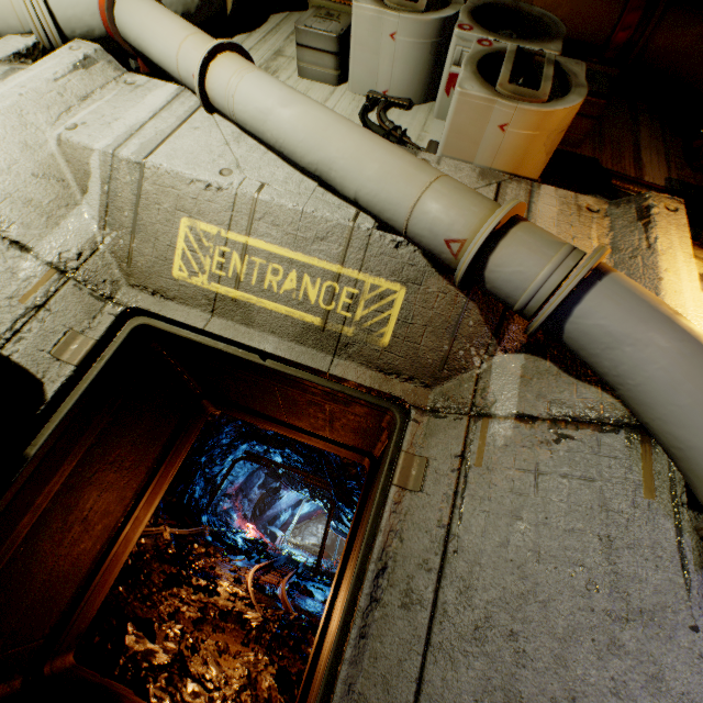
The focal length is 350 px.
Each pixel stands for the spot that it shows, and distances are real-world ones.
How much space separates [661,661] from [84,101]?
4.11 m

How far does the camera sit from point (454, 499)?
1.72 metres

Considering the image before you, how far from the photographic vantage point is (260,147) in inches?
91.0

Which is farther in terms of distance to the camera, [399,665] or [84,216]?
[84,216]

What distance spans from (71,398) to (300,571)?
49.0 ft

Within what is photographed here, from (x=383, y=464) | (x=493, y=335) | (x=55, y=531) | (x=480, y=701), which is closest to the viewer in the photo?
(x=480, y=701)

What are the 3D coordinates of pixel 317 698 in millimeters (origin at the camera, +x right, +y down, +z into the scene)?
(-148, 1527, 1549)

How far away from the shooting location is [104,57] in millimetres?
2551

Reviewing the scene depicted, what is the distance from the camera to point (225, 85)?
2.20 meters

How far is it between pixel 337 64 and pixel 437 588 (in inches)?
156

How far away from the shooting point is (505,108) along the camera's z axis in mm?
2189

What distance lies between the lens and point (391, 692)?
1.42 m

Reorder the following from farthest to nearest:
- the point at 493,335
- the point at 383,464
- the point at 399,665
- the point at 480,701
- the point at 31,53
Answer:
the point at 31,53 > the point at 383,464 > the point at 493,335 > the point at 399,665 > the point at 480,701

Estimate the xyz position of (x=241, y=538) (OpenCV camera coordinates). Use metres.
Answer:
(-4.85, 8.23, 15.45)

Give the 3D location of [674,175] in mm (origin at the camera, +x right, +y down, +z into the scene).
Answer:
(2739, -1493, 2977)

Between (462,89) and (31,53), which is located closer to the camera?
(462,89)

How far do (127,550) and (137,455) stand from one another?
1.01m

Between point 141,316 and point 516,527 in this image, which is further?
point 141,316

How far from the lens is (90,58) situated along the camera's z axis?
2.49 metres

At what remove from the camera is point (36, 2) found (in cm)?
241

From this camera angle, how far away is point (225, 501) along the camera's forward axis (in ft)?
63.2

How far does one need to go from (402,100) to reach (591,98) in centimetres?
150

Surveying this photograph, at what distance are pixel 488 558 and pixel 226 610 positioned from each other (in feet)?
17.4
